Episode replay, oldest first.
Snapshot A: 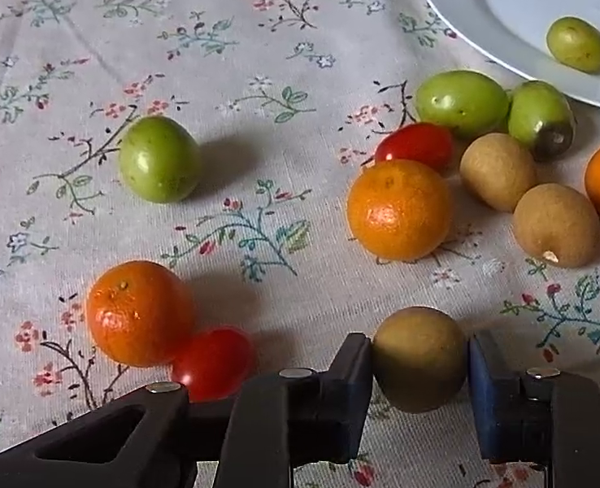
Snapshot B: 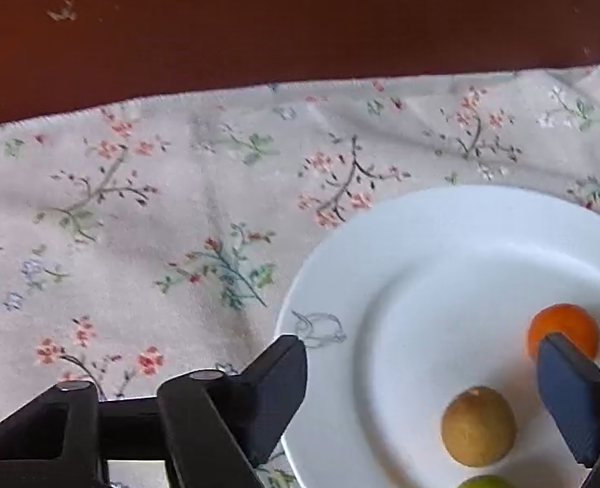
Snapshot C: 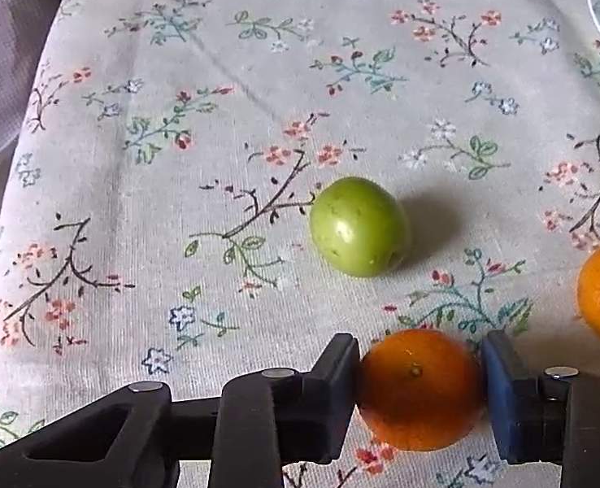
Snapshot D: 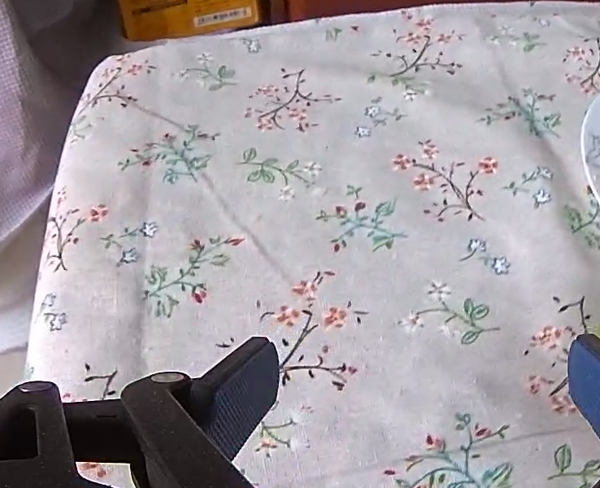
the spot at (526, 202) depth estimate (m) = 0.285
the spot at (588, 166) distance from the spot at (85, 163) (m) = 0.269
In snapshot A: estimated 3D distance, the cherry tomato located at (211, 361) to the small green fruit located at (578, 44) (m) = 0.204
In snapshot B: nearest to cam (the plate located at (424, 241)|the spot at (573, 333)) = spot at (573, 333)
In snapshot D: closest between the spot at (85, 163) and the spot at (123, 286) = spot at (123, 286)
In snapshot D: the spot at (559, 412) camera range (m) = 0.218
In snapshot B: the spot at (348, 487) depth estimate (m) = 0.190
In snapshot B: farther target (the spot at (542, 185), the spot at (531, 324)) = spot at (542, 185)
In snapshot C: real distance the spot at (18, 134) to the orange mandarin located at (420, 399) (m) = 0.493
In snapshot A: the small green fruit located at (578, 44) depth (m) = 0.239
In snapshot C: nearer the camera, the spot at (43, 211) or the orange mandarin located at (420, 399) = orange mandarin located at (420, 399)
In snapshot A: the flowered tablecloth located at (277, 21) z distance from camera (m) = 0.295
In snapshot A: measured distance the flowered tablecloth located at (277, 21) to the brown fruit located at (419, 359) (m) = 0.212
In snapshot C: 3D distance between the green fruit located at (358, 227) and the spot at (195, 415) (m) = 0.097
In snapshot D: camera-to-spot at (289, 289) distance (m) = 0.267
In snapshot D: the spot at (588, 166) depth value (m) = 0.279
